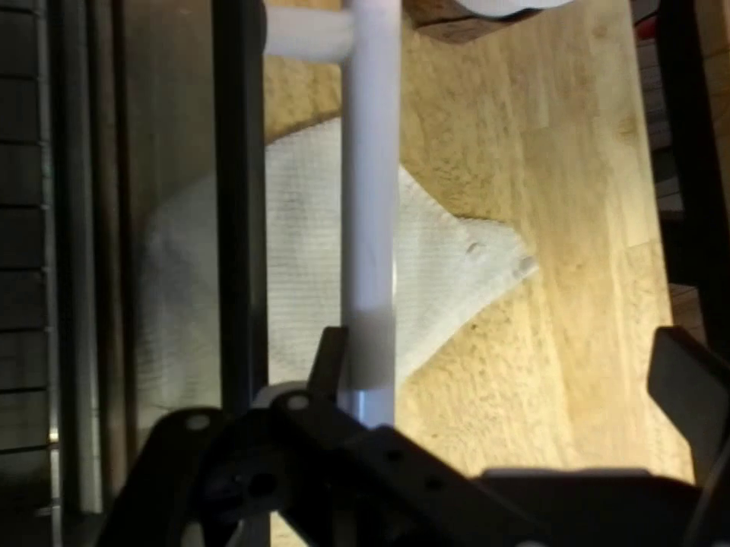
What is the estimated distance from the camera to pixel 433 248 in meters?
0.352

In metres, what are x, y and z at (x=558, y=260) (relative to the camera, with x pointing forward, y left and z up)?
(0.390, -0.138, 0.009)

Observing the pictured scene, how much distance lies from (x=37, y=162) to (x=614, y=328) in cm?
37.3

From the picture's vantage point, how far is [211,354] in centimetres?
32.6

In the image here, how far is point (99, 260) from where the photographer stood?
28.4 cm

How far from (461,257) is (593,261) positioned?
0.112m

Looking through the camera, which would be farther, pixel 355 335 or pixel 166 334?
pixel 166 334

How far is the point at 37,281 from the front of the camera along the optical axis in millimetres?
243

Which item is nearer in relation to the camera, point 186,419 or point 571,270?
point 186,419

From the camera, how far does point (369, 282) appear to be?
154mm

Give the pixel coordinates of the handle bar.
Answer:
(371,190)

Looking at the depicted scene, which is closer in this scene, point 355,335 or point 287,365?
point 355,335

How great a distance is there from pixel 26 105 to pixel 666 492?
0.259 m

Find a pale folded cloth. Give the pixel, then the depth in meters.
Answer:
(301, 228), 0.324 meters

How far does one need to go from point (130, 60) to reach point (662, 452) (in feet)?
1.514

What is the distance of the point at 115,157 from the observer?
0.297 meters

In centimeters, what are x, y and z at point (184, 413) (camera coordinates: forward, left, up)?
(11.0, 3.5, -2.7)

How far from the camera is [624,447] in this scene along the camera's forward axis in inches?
16.54

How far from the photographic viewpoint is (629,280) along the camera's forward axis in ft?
1.335
